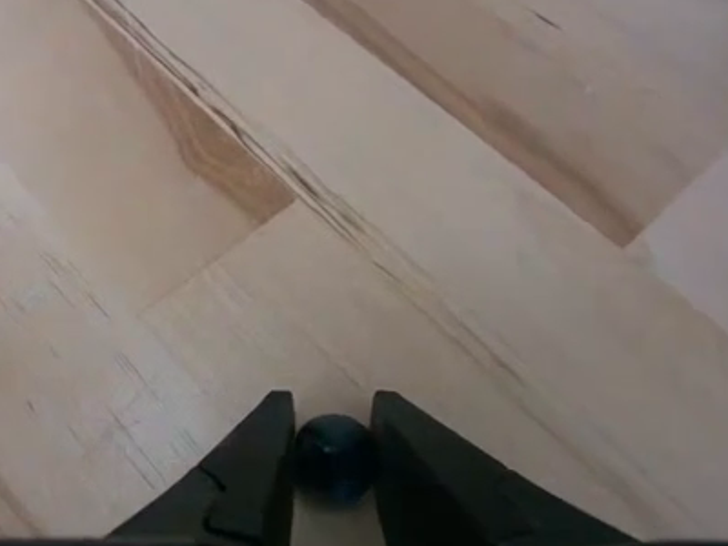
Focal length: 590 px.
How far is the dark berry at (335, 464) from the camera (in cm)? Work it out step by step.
Actual size: about 1.5 cm
Opposite edges: (335, 415), (335, 506)
Size in the image = 506 - 415 = 91 px
Depth = focal length * actual size / size in the image = 590 * 1.5 / 91 = 9.7 cm
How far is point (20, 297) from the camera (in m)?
0.112
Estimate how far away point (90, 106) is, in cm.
13.0
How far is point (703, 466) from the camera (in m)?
0.104
